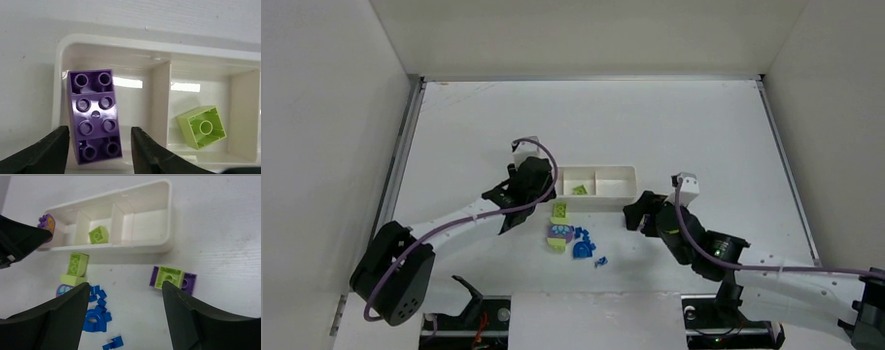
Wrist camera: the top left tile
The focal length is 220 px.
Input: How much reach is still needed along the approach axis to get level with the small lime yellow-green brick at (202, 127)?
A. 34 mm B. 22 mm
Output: A. 34 mm
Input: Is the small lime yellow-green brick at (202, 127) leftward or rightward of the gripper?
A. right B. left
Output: A. right
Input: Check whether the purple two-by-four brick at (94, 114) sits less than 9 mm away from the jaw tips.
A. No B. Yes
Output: A. No
